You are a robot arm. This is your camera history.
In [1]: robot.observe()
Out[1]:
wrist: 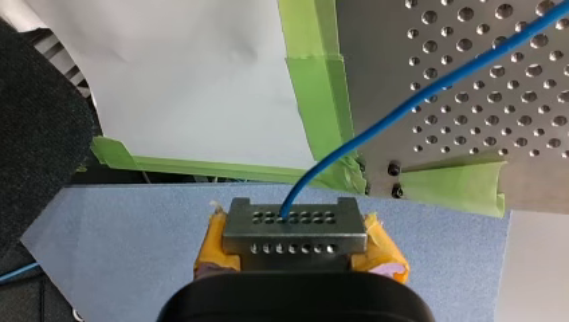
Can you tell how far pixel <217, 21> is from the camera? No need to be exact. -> 30cm
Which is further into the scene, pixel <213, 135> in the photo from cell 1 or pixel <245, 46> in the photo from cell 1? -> pixel <213, 135> in the photo from cell 1
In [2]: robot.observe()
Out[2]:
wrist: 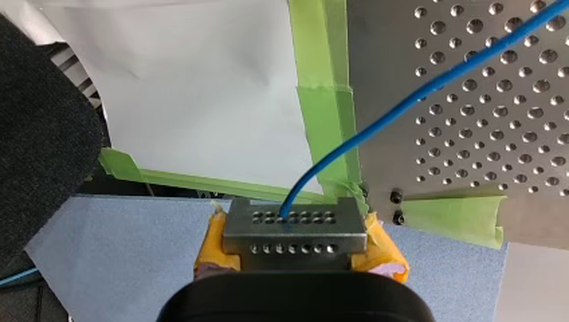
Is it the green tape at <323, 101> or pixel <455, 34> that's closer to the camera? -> pixel <455, 34>
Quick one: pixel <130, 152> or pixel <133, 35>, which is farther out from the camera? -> pixel <130, 152>
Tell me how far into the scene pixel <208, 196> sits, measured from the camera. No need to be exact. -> 49cm
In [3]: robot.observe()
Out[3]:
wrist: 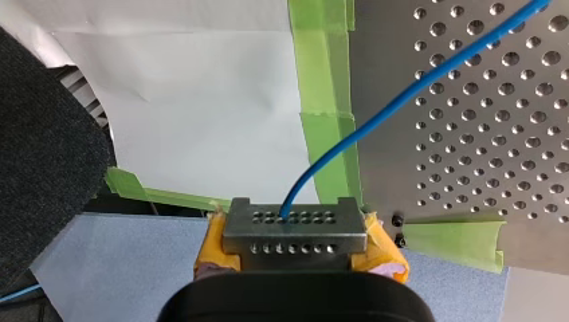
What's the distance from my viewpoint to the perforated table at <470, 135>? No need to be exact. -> 28cm
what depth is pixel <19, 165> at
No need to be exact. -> 40cm
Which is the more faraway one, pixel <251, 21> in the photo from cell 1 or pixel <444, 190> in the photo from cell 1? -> pixel <444, 190> in the photo from cell 1
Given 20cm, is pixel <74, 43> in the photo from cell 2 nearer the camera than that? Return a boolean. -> false
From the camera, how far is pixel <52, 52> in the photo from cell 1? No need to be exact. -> 44cm
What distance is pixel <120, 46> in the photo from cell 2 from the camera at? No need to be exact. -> 38cm
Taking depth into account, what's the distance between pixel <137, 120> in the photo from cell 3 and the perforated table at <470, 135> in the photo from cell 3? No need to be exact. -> 32cm
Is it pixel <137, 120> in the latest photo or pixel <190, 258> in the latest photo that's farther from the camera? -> pixel <190, 258> in the latest photo
